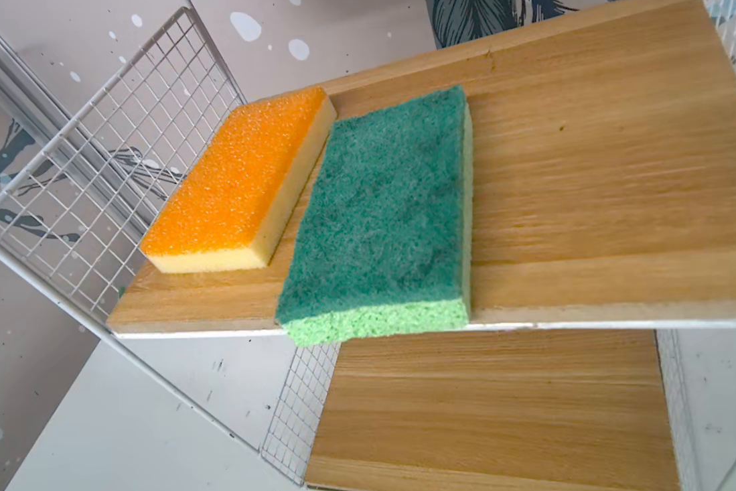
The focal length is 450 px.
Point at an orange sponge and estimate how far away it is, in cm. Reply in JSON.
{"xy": [218, 226], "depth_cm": 21.3}
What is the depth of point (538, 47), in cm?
24.3
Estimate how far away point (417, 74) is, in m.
0.275
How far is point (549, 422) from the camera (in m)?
0.361
